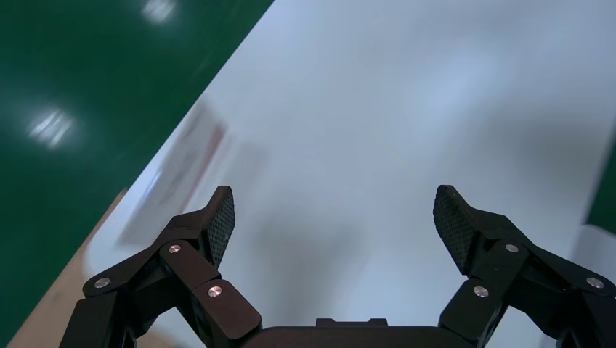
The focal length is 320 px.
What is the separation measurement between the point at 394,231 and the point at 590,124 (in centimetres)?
34.7

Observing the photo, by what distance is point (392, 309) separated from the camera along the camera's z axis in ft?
1.326

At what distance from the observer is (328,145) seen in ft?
1.444

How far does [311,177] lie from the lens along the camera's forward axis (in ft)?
1.406

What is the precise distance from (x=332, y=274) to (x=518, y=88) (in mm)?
395

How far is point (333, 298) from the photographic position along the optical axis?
1.318 feet

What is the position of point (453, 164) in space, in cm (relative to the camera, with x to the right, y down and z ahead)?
(20.5, -1.9, 44.6)

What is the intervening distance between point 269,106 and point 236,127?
0.056 meters

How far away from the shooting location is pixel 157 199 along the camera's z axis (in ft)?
1.319

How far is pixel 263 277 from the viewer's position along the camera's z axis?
40.1 cm

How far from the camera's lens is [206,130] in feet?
1.419

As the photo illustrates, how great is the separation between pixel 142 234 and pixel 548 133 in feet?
1.911

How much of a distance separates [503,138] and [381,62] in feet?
0.684

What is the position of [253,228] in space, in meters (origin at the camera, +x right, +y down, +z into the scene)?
(-0.071, 0.065, 0.407)

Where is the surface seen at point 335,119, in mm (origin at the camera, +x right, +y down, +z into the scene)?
(38, -83, 449)

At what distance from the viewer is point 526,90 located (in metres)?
0.476

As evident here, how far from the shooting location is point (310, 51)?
478 mm
